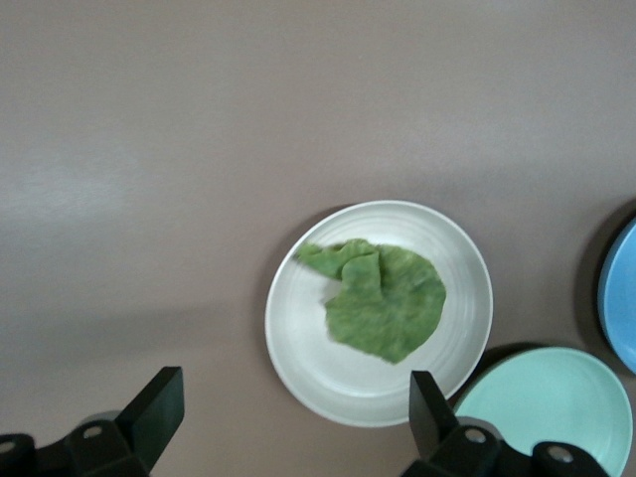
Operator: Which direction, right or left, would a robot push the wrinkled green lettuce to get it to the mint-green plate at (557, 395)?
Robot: right
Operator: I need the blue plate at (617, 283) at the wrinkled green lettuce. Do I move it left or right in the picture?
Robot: left
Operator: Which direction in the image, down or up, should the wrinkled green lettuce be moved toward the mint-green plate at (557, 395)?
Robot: down
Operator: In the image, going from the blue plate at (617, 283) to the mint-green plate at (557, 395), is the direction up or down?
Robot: down
